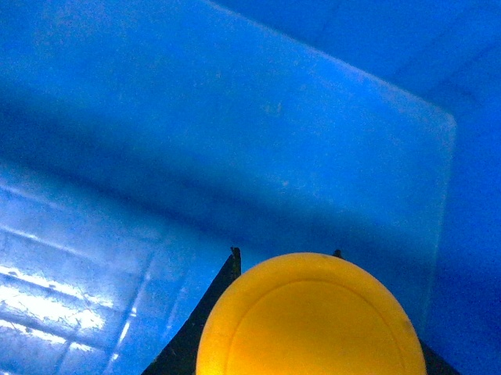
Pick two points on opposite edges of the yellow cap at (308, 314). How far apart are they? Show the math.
Actual span ~ 4.2 cm
Edges: (210, 314), (405, 314)
Apparent span = 405 - 210 = 195 px
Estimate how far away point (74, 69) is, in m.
0.201
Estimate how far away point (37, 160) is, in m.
0.185
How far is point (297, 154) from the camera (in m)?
0.217
